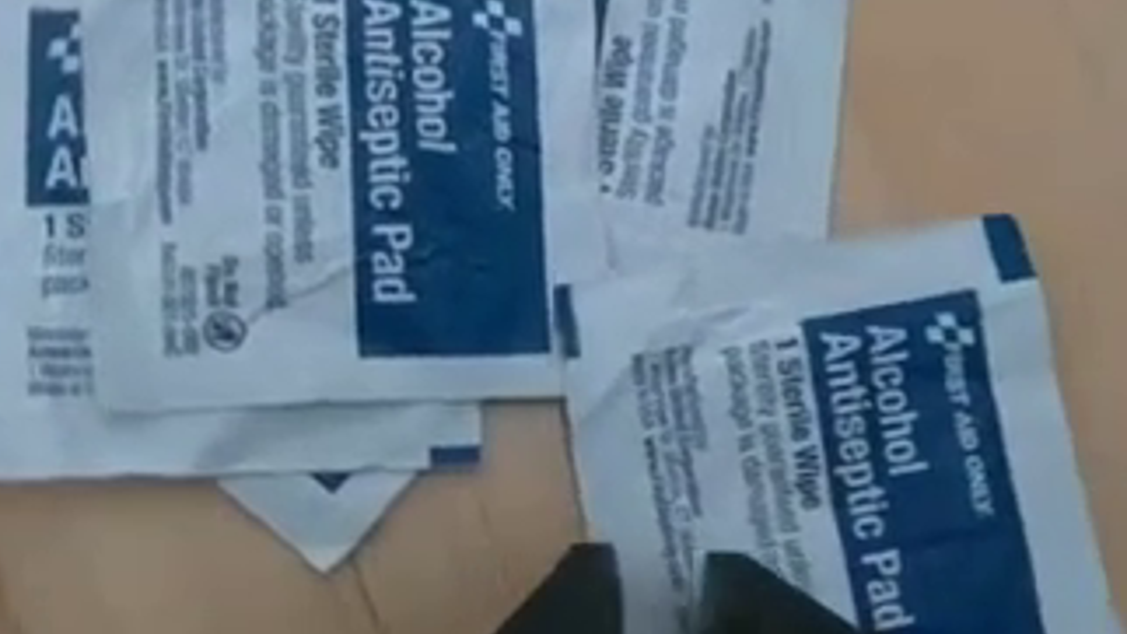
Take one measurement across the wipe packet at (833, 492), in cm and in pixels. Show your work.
Real size ≈ 4.9 cm
Edge pixels: (615, 542), (1069, 439)
Size in the image = sqrt((1069 - 615)^2 + (542 - 439)^2) = 466 px
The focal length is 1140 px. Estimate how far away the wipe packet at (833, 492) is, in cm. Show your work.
Depth = focal length * real size / size in the image = 1140 * 4.9 / 466 = 12.0 cm
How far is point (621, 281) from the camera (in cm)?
11.3
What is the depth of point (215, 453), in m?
0.11
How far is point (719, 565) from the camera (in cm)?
10.3
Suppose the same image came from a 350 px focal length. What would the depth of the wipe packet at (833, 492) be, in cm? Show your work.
Depth = focal length * real size / size in the image = 350 * 4.9 / 466 = 3.7 cm
